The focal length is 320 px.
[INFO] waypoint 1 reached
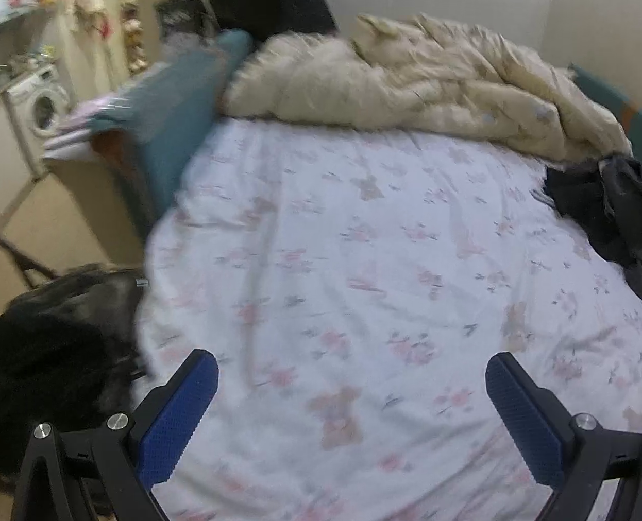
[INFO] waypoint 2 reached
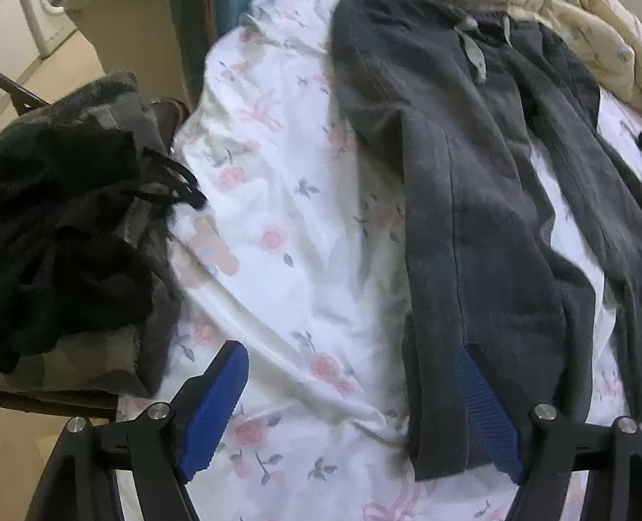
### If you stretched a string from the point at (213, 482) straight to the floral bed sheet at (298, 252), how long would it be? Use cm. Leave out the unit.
16.8

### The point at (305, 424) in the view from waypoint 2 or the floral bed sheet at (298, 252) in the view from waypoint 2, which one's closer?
point at (305, 424) in the view from waypoint 2

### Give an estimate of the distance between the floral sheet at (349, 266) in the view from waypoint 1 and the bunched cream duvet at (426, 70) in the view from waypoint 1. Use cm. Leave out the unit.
60.6

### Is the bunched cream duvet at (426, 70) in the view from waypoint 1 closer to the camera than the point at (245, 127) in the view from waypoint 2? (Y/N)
N.

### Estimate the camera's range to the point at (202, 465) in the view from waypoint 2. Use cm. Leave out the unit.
6.6

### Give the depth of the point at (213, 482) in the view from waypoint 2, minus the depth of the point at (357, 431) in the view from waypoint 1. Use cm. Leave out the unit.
-12.5

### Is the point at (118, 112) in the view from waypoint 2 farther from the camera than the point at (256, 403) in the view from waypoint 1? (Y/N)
N.

